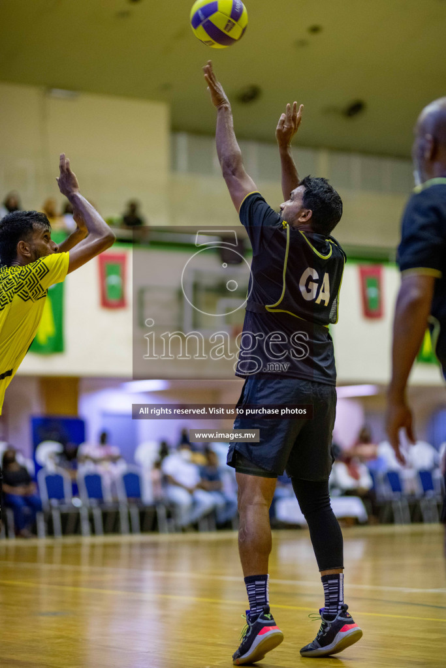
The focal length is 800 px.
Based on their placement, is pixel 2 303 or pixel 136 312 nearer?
pixel 2 303

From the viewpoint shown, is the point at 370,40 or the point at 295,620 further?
the point at 370,40

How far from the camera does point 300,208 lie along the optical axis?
3.48m

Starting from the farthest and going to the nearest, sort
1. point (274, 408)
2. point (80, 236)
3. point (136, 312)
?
point (136, 312) > point (80, 236) > point (274, 408)

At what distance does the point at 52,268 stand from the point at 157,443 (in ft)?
47.0

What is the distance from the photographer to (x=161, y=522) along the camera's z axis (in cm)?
1461

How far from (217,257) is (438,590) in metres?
11.4

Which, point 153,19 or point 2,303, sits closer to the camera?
point 2,303

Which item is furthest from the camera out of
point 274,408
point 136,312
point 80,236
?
point 136,312

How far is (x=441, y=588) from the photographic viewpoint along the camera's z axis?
5.65m

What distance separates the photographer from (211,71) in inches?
147

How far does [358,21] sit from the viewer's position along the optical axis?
16.8 metres

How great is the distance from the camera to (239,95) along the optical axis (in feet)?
65.5

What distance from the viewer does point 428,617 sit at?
427 centimetres

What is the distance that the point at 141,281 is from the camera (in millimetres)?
15242

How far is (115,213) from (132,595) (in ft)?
43.1

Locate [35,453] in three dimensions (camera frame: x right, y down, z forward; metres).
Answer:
(-3.57, 2.27, 15.20)

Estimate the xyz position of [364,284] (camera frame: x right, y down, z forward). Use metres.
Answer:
(3.08, -1.07, 17.34)

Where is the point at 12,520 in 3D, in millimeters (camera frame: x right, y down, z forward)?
(-3433, 3055, 13031)

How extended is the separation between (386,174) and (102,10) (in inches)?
414

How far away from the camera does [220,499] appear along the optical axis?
49.3 ft

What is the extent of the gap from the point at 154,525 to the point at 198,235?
5993 millimetres

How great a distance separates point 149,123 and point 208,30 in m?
15.4
